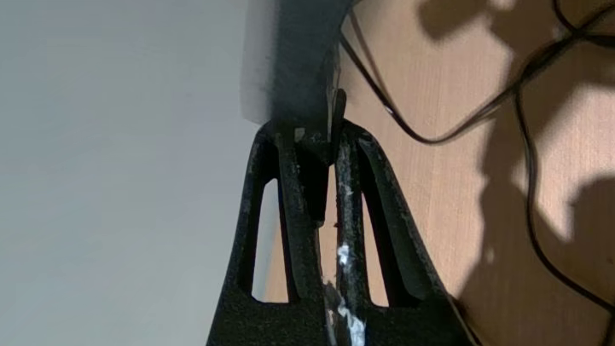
Operator: Which has the lower depth value, the spot at pixel [60, 266] or the spot at pixel [170, 123]? Answer in a sentence.
Robot: In this photo, of the spot at pixel [60, 266] and the spot at pixel [170, 123], the one closer to the camera is the spot at pixel [60, 266].
Operator: So how far is the spot at pixel [158, 24] from the spot at pixel [554, 20]? Answer in a sentence.
Robot: A straight line from the spot at pixel [158, 24] to the spot at pixel [554, 20] would be 33.1 cm long.
Operator: Quick one: depth of the spot at pixel [554, 20]? Answer in a sentence.
Robot: In camera coordinates, the spot at pixel [554, 20] has a depth of 39.9 cm.
Operator: For my depth test, please say which of the spot at pixel [158, 24] and the spot at pixel [474, 165] is the farther object. Answer in a sentence.
Robot: Ranking the spot at pixel [158, 24] and the spot at pixel [474, 165] by depth, the farther comes out as the spot at pixel [158, 24].
Operator: Please tell me the depth of the spot at pixel [42, 155] as seen from the camera. Answer in a sentence.
Robot: The estimated depth of the spot at pixel [42, 155] from the camera is 42.5 cm.
